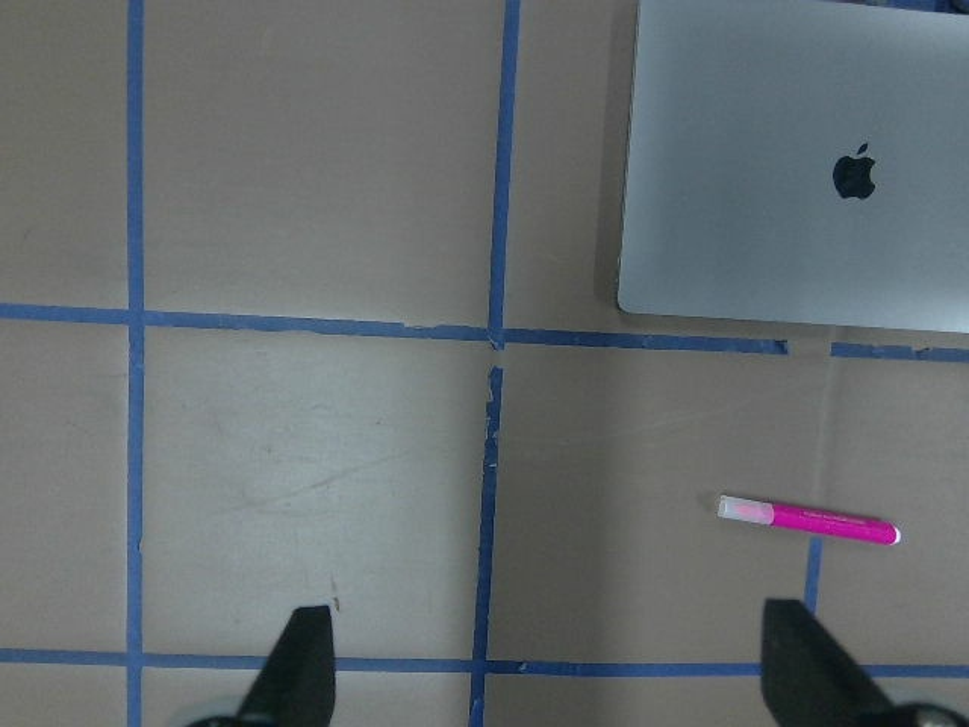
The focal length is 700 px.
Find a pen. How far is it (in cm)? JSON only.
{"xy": [809, 520], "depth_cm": 49.7}
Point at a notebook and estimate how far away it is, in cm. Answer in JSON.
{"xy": [801, 165], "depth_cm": 47.0}
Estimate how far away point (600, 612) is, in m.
0.504
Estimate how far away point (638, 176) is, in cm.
46.5
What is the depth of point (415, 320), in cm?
47.3
